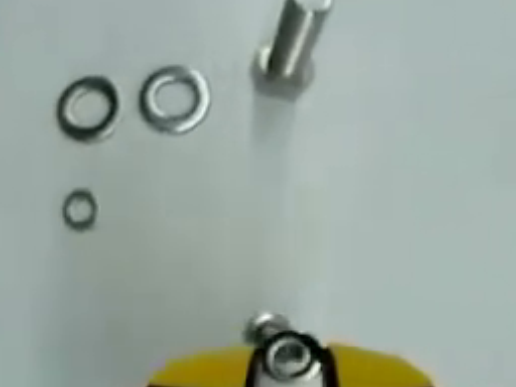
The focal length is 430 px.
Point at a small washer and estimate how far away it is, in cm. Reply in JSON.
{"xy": [188, 77], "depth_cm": 21.5}
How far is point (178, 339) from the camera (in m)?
0.177
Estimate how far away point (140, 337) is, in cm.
17.4
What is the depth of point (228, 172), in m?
0.204
